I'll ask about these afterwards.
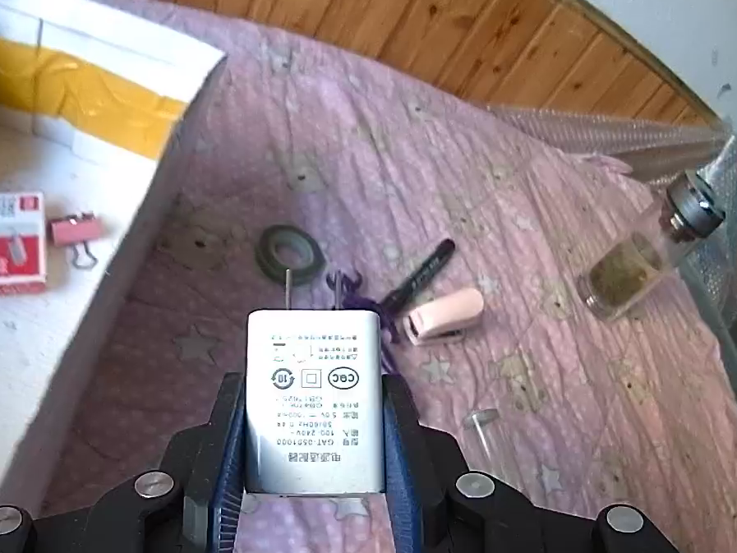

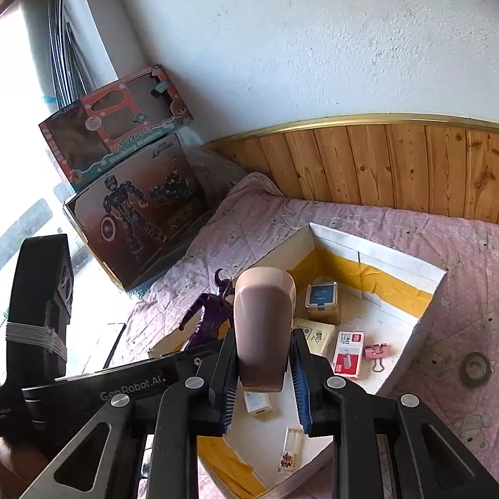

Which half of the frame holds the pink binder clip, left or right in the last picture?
right

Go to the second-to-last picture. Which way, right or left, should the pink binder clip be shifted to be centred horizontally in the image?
right

